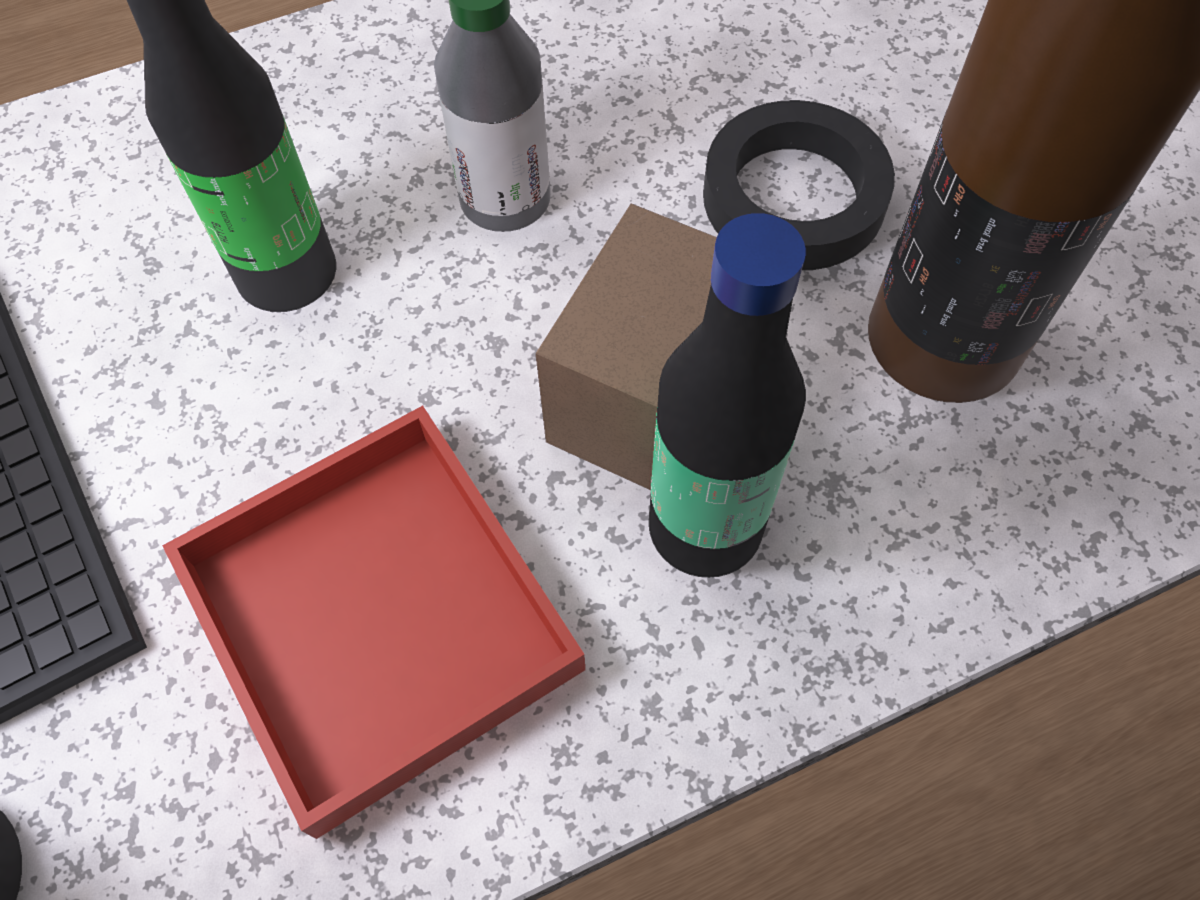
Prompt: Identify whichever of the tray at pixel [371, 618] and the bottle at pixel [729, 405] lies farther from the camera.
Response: The tray, I'd say.

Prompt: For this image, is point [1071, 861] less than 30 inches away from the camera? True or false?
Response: false

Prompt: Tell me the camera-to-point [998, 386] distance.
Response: Looks like 23.2 inches.

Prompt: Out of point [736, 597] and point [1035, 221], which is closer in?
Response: I'd say point [1035, 221].

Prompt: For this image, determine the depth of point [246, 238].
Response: That's 22.3 inches.

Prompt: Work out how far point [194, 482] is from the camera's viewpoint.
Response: I'd say 22.8 inches.

